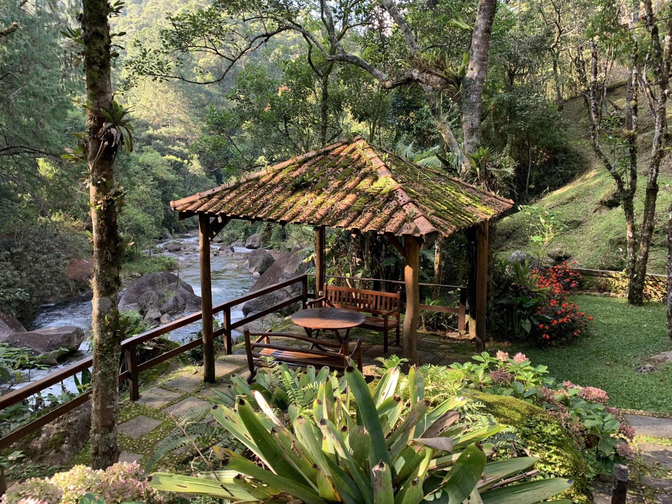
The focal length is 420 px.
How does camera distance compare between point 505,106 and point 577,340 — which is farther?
point 505,106

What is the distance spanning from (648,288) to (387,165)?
7296mm

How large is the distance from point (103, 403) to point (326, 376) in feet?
4.18

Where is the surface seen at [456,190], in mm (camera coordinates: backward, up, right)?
(-5783, 841, 1657)

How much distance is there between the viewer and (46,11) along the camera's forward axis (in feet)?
45.5

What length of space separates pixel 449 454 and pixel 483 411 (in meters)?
1.02

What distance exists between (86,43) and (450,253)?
26.8ft

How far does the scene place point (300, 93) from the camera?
39.4 feet

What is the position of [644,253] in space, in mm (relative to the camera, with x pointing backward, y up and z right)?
(-7894, -30, 5778)

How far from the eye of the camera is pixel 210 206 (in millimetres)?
4808

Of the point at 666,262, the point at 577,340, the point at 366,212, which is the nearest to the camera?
the point at 366,212

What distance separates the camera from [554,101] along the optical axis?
19.8 metres

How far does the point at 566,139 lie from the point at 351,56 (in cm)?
1231

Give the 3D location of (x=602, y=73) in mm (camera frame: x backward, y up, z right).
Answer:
(-16003, 6796, 10138)

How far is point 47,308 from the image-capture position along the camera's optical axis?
14078 millimetres

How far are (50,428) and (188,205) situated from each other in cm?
258

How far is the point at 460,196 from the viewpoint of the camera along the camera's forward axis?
18.3ft

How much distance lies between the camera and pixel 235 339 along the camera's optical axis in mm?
7630

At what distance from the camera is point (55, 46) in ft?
43.5

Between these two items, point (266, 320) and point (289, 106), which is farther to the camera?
point (289, 106)

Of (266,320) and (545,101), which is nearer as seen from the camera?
(266,320)

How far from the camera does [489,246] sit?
7086 millimetres

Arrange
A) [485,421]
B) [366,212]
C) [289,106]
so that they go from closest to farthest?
[485,421]
[366,212]
[289,106]
